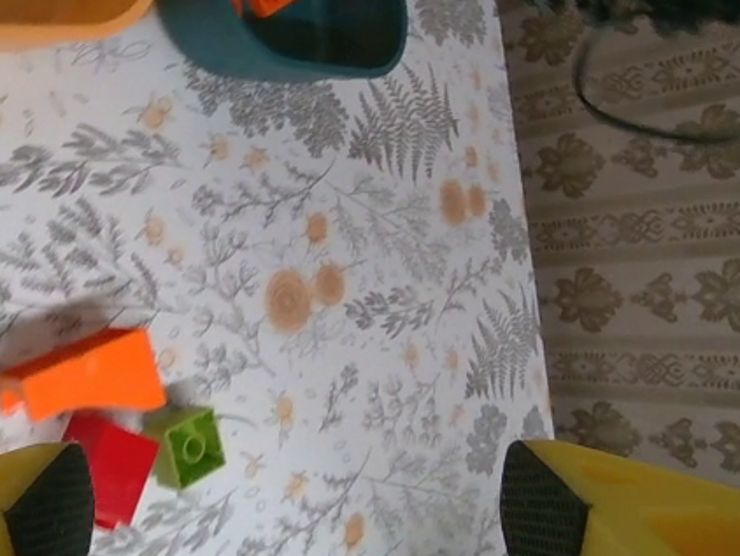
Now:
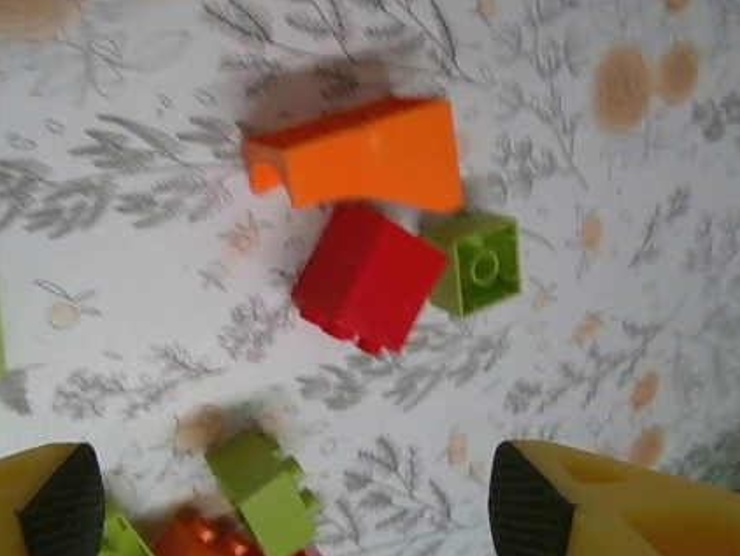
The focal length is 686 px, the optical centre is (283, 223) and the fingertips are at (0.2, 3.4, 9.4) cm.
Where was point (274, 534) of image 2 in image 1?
out of view
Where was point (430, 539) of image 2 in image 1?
out of view
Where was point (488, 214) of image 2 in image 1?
[196, 407]
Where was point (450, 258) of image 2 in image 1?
[161, 443]
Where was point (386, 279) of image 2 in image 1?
[111, 468]
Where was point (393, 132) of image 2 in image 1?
[105, 356]
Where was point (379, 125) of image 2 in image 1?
[94, 352]
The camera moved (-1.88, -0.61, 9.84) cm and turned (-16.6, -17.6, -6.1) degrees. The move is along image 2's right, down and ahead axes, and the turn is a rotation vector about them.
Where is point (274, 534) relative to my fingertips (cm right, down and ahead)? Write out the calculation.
Same point in image 1: out of view, so can't triangulate
Depth ≈ 22.5 cm
Right of the camera = (x - centre x) · depth / focal length = (274 - 283) · 22.5 / 686 = -0.3 cm
Down from the camera = (y - centre y) · depth / focal length = (534 - 223) · 22.5 / 686 = 10.2 cm
From the fingertips = (right, down, depth) - fingertips = (-0.3, 10.2, 22.5) - (0.2, 3.4, 9.4) = (-0.5, 6.8, 13.1) cm
Between the fingers? no
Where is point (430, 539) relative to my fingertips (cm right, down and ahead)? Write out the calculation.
Same point in image 1: out of view, so can't triangulate
Depth ≈ 30.6 cm
Right of the camera = (x - centre x) · depth / focal length = (430 - 283) · 30.6 / 686 = 6.6 cm
Down from the camera = (y - centre y) · depth / focal length = (539 - 223) · 30.6 / 686 = 14.1 cm
From the fingertips = (right, down, depth) - fingertips = (6.6, 14.1, 30.6) - (0.2, 3.4, 9.4) = (6.4, 10.7, 21.2) cm
Between the fingers? no
